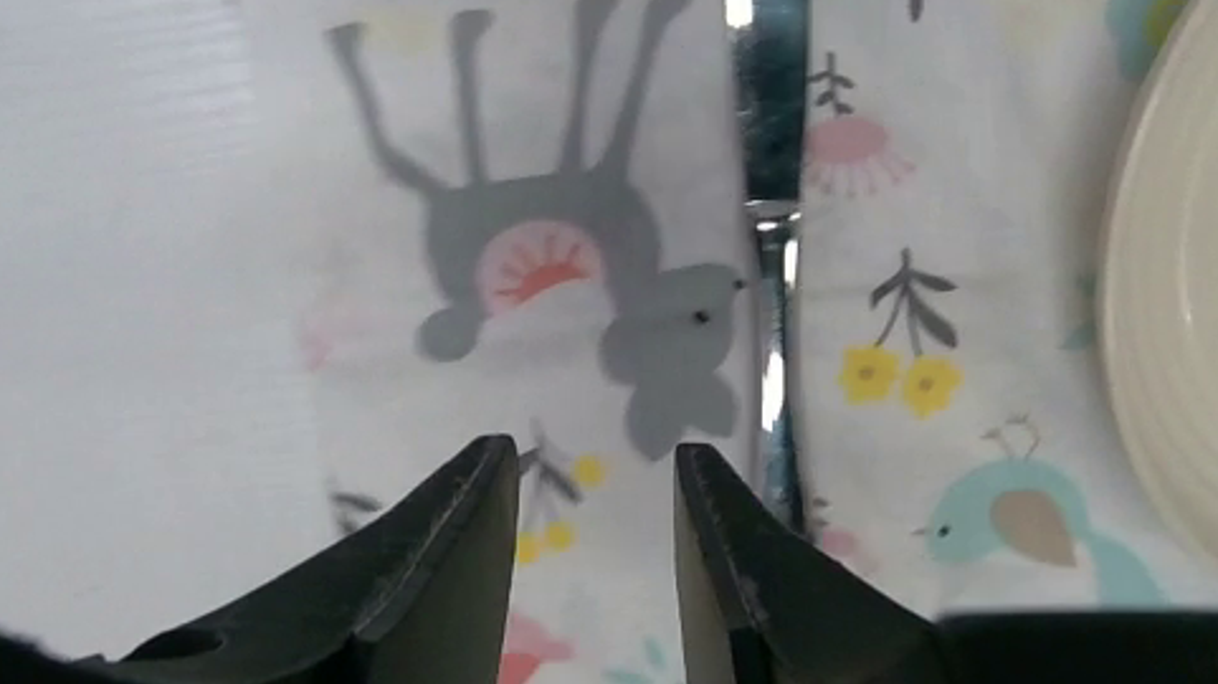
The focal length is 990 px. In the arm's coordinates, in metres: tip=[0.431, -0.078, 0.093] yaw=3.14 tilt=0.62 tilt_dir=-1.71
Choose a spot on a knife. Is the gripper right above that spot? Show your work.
Knife: pixel (768, 29)
Where the gripper would land: (576, 338)
Gap right in the picture ≈ 0.039 m
Gap up in the picture ≈ 0.064 m
Picture right, in the arm's axes = (cos(yaw), sin(yaw)) = (cos(3.14), sin(3.14)) = (-1.000, 0.002)
Picture up, in the arm's axes = (-sin(yaw), cos(yaw)) = (-0.002, -1.000)
Move = gap right * picture right + gap up * picture up = 0.039 * (-1.000, 0.002) + 0.064 * (-0.002, -1.000) = (-0.039, -0.064) m
Target = tip + move = (0.431, -0.078) + (-0.039, -0.064) = (0.392, -0.142) m
Distance to move = sqrt((-0.039)^2 + (-0.064)^2) = 0.075 m
Lined up (within 0.02 m)? 0.075 >= 0.02, so no
